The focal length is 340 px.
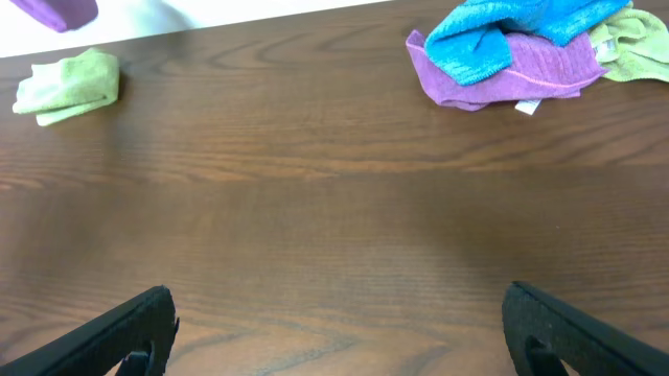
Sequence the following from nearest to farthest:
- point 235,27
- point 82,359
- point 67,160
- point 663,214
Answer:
point 82,359, point 663,214, point 67,160, point 235,27

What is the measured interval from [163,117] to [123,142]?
70 millimetres

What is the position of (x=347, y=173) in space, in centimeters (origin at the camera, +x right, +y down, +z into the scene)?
(1.9, -1.5, 40.6)

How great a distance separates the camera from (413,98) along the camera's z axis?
446 mm

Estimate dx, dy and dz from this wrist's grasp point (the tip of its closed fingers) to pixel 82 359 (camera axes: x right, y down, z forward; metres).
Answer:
(-0.049, 0.000, -0.028)

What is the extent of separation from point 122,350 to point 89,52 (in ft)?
2.293

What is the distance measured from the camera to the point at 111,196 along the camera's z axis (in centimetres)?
46.5

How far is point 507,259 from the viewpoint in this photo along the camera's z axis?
31.9 cm

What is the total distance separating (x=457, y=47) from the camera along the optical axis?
0.378 meters

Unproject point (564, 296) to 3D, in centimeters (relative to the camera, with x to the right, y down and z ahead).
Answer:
(20.4, 9.6, 29.4)

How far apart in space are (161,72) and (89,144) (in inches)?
6.72

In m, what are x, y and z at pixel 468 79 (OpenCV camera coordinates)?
(0.153, -0.119, 0.376)

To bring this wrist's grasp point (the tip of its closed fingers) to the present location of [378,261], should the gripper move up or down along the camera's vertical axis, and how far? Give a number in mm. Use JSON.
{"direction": "down", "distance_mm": 41}

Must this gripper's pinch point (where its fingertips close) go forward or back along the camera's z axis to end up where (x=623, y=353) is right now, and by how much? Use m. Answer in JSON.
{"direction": "back", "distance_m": 0.036}

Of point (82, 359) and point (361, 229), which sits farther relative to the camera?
point (361, 229)

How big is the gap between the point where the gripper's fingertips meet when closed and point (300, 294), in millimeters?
261

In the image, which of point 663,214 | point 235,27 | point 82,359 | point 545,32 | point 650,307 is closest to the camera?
point 82,359

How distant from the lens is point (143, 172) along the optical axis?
18.75 inches

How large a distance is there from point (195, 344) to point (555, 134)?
0.445 meters

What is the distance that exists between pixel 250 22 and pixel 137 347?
64.4 cm

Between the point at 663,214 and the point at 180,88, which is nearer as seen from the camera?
the point at 663,214

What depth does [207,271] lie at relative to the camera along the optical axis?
0.377 m

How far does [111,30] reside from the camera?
2.248 feet

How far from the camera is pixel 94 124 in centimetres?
55.7

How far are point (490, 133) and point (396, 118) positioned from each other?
11.3cm

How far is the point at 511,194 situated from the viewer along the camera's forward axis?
1.149 ft

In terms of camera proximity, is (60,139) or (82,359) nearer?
(82,359)
